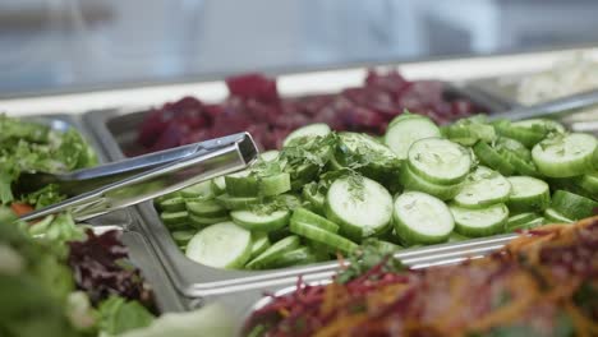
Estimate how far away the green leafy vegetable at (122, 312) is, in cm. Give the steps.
Edge pixels: (99, 316), (154, 316)
Physical size ~ 3.0 cm
Size in pixels = 154 - 99 = 55 px
Focal length ~ 1120 px
Distance = focal length * physical size / size in pixels = 1120 * 3.0 / 55 = 61.1 cm
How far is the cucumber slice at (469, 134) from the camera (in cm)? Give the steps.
Edge pixels: (444, 134), (496, 134)
Physical size ~ 3.7 cm
Size in pixels = 496 - 444 = 52 px
Distance = focal length * physical size / size in pixels = 1120 * 3.7 / 52 = 79.7 cm
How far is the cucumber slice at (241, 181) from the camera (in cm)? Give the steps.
Edge pixels: (225, 182), (258, 182)
Physical size ~ 2.1 cm
Size in pixels = 258 - 225 = 33 px
Distance = focal length * physical size / size in pixels = 1120 * 2.1 / 33 = 71.3 cm
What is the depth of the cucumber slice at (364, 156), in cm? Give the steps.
Edge pixels: (337, 143), (399, 168)
Physical size ~ 4.4 cm
Size in pixels = sqrt((399 - 337)**2 + (168 - 143)**2) = 67 px
Distance = focal length * physical size / size in pixels = 1120 * 4.4 / 67 = 73.6 cm
